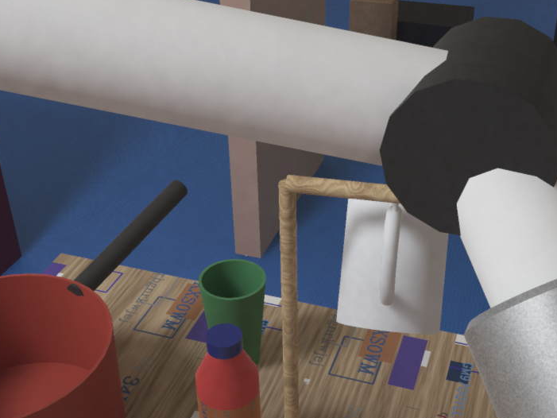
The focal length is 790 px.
the mug @ (411, 272) vs the cup @ (236, 309) nearer:
the mug
estimated depth of the bottle @ (228, 392):
65.1 cm
nearer the camera, the surface at (226, 64) or the surface at (442, 245):
the surface at (226, 64)
